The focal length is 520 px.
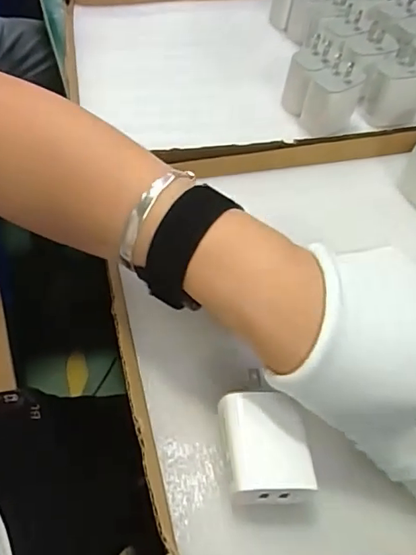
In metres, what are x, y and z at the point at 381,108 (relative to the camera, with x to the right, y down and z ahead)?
(0.141, -0.146, 0.452)

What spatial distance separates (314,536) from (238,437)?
0.058m

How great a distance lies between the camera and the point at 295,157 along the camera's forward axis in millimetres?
416

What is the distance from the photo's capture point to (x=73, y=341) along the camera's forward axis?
1.160 m

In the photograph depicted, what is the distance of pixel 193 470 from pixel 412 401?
0.366 feet

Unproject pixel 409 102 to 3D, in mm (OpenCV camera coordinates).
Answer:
(162, -149, 446)

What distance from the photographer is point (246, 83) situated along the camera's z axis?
480 mm

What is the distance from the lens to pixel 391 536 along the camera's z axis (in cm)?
28.7

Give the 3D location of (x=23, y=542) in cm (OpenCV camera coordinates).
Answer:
(-20.9, 28.6, 58.9)

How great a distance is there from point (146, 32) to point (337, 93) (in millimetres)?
226

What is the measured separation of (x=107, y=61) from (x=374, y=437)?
40.2 centimetres

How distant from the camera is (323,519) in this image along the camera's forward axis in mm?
282

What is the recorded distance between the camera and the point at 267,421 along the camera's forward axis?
27.5cm

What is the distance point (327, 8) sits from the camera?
1.585 ft

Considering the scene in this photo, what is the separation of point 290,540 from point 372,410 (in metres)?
0.079

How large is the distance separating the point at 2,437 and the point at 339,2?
575mm

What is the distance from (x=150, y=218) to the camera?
0.253 metres

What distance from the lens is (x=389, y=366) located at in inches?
9.41
